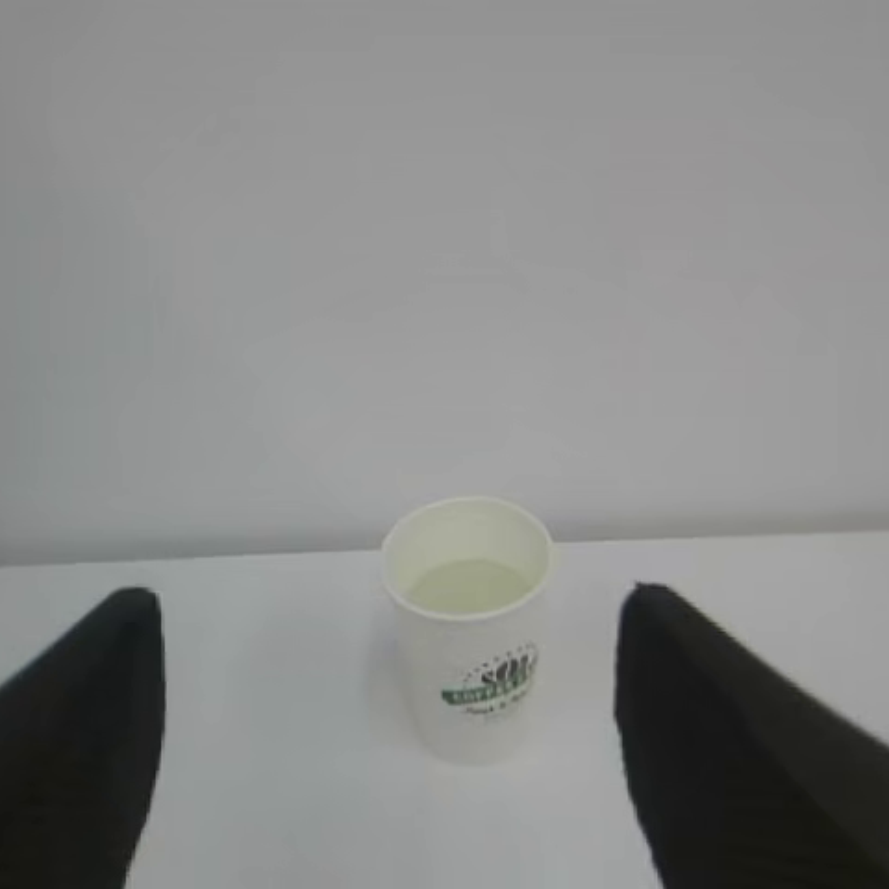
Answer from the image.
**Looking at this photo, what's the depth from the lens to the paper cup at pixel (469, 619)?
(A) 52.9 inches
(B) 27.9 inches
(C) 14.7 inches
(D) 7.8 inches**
C

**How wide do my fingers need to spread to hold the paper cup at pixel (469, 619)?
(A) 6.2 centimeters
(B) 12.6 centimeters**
A

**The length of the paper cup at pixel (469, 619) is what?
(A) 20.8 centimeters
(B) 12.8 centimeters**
B

